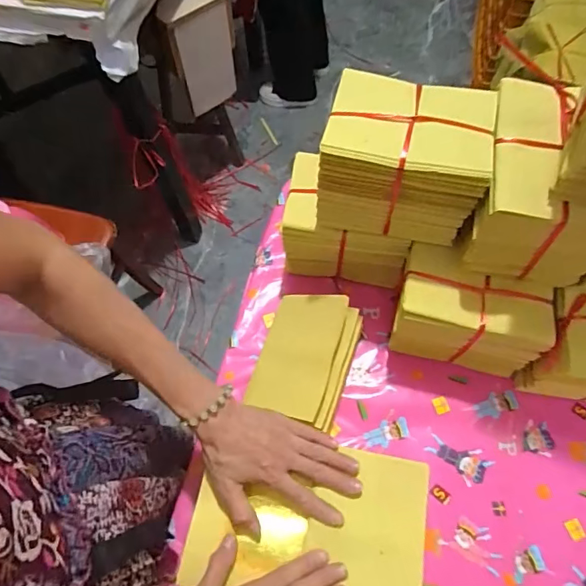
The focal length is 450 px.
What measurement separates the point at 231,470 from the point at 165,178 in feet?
3.816

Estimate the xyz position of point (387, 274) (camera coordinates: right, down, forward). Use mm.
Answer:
(131, -25, 623)

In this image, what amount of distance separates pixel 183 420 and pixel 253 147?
1.549 m

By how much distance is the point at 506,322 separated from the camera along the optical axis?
0.497 meters

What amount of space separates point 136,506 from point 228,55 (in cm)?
125.3

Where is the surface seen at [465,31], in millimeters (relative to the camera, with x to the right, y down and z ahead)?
(739, -1122, 1926)

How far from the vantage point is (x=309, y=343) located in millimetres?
576

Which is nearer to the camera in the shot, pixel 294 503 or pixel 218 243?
pixel 294 503

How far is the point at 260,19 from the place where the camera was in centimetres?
167.7

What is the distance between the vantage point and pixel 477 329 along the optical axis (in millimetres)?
502

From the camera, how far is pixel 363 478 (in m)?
0.475

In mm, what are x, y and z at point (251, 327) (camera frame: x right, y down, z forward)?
(-59, 49, 644)

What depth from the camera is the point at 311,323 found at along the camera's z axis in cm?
58.2

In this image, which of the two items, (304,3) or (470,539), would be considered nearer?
(470,539)

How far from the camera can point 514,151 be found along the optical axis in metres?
0.437

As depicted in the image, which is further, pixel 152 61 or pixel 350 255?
pixel 152 61

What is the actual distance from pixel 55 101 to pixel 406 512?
157.5 cm

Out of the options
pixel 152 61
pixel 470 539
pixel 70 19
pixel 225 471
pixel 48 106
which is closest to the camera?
pixel 225 471

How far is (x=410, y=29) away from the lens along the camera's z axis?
1901 millimetres

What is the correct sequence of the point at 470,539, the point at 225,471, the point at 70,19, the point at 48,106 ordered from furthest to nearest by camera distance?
the point at 48,106 → the point at 70,19 → the point at 470,539 → the point at 225,471

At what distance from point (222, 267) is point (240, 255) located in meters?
0.074

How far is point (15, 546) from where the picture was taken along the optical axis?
24.4 centimetres

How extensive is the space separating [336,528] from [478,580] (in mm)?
200
